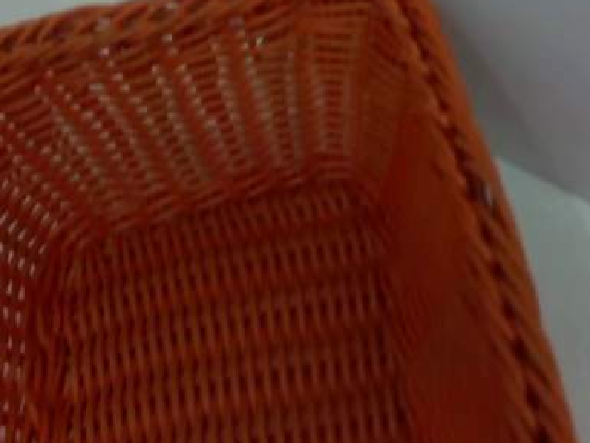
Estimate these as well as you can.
> Tell me the distance from the viewpoint to the spot at (586, 325). Report lengths in cm. Roughly is fine. Use a full sentence.
Seen from the camera, the spot at (586, 325) lies at a depth of 40 cm.
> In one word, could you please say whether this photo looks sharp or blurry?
Blurry
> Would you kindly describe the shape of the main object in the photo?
It is roughly rectangular, with an open top and rounded corners.
> Find the distance between the spot at (543, 279) and the camera. Report lengths in cm. Roughly is fine. Use a full sentence.
The scene depth at the spot at (543, 279) is 41 cm.
> What's the depth to the basket at (222, 345) (cm)? Roughly is fine. Use a full sentence.
The z-distance from the camera to the basket at (222, 345) is 42 cm.
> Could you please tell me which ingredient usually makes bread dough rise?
Yeast
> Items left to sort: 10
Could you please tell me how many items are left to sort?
10 items
> The spot at (108, 275) — depth (cm)? Roughly is fine. Use a full sentence.
The spot at (108, 275) sits 46 cm from the camera.
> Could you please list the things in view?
An empty orange woven basket and pale surfaces
